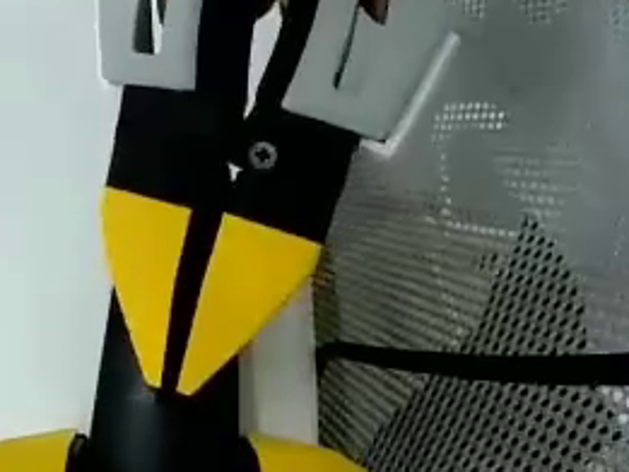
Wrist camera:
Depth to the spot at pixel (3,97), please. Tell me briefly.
From the viewpoint of this photo, the spot at pixel (3,97) is 21.8 cm away.
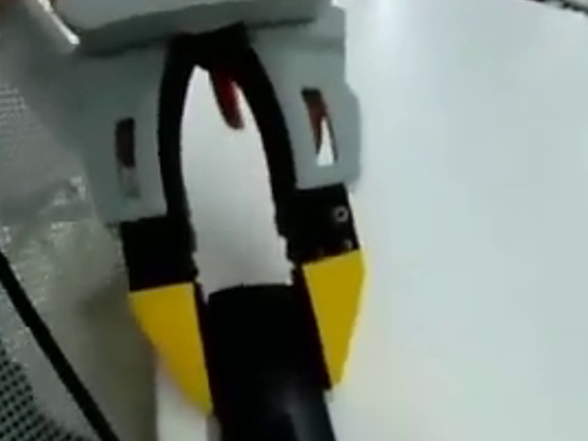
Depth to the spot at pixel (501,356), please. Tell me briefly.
From the viewpoint of this photo, the spot at pixel (501,356) is 17.2 cm away.
